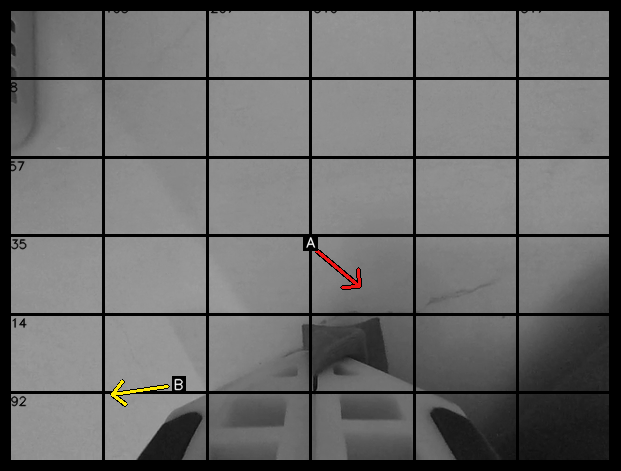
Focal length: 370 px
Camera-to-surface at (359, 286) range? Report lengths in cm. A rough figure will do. 15 centimeters
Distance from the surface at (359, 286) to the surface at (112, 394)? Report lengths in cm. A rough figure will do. 12 centimeters
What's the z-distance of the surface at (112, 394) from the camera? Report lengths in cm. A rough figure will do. 17 centimeters
